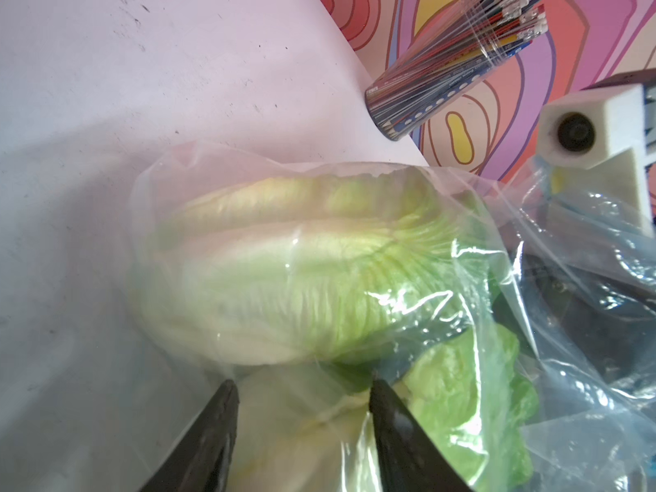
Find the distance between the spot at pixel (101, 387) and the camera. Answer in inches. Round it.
About 4 in
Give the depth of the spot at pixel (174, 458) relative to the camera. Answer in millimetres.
About 61 mm
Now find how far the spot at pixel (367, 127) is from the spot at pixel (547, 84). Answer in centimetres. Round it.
About 28 cm
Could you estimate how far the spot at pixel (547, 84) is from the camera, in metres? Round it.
About 0.42 m
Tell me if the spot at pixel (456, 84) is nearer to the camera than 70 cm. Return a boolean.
True
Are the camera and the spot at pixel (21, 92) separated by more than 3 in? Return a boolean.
True
